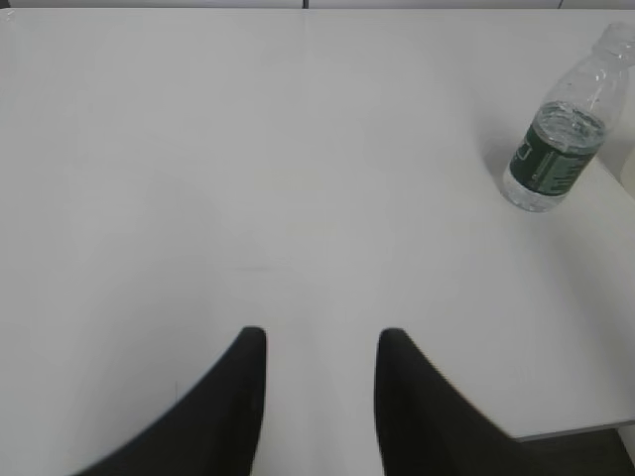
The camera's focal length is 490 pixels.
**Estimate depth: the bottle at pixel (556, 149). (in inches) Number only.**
16.0

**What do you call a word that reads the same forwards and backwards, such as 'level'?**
A palindrome

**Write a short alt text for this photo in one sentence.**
A gripper's two dark fingers reach over a white tabletop with a clear, green-labelled bottle near the right edge.

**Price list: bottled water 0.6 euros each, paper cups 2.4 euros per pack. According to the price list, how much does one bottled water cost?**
0.6 euros

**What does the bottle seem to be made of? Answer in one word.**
Plastic

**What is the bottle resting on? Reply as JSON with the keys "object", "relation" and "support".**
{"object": "bottle", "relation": "on", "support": "white table"}

